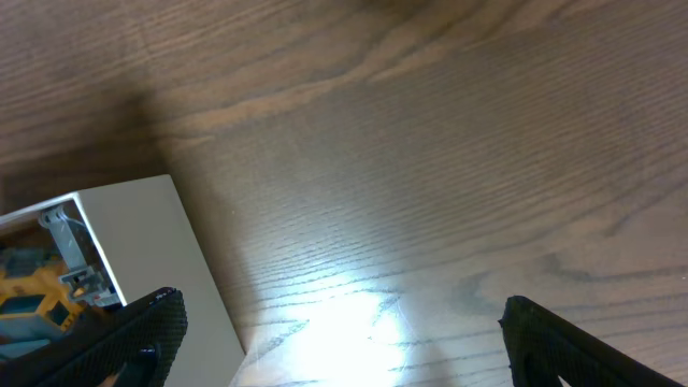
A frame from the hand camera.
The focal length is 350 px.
Depth estimate for point x=276, y=238, please. (in centimeters) Tell me briefly.
Maybe 31.0 cm.
Find the distance between point x=616, y=342 and point x=466, y=316. (in centimeters) Tell me briefly.
About 12.9 cm apart.
I want to know how far point x=502, y=184 is from the camera. (in centimeters) Tell me briefly.
Roughly 28.6 cm from the viewpoint.
